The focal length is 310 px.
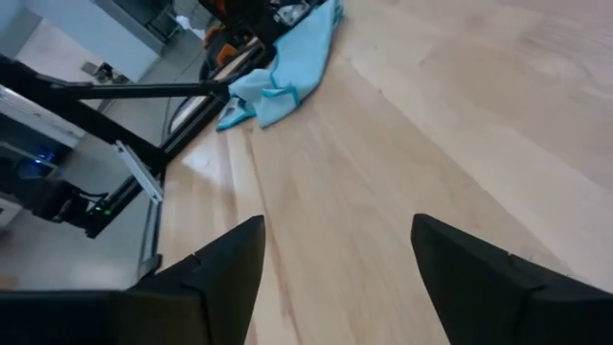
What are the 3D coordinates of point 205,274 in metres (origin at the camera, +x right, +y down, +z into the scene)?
(-0.021, 0.021, 0.064)

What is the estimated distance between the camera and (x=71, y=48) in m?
4.831

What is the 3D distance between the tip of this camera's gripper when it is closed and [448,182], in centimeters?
17.1

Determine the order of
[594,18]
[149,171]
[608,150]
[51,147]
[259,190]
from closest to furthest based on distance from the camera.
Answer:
[608,150] → [594,18] → [259,190] → [149,171] → [51,147]

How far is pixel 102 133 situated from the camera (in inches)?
23.60

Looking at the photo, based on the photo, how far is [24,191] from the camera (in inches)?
26.09

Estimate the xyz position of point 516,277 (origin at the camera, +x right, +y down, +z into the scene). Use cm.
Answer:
(4.2, 2.1, 6.2)

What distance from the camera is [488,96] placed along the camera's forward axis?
262 millimetres

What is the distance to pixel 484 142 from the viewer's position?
24.3cm

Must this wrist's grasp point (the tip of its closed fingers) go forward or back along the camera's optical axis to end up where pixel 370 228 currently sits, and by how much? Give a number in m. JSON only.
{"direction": "forward", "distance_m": 0.162}

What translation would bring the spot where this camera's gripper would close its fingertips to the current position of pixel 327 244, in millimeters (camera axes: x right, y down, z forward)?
(9, 46, 182)

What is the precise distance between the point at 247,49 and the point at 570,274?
0.676 metres

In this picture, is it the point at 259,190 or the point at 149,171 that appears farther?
the point at 149,171

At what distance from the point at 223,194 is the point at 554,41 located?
413mm

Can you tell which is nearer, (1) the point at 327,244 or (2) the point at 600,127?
(2) the point at 600,127

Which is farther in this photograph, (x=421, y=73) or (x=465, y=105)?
(x=421, y=73)

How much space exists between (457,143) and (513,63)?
0.085m

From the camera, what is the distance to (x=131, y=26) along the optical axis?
4.961 meters

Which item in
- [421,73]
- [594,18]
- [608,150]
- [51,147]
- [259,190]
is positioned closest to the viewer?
[608,150]

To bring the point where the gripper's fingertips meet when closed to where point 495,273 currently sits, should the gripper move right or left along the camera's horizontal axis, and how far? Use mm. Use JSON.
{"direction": "right", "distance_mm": 29}

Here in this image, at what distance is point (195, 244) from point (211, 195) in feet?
0.264

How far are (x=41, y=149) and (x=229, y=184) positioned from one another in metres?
5.967

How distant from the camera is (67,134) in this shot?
16.355 feet

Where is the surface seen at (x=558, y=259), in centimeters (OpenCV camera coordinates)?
(14.6, 4.8, 17.8)

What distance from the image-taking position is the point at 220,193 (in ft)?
1.547

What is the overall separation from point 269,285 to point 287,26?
0.468 metres

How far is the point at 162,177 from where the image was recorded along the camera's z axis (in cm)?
66.9
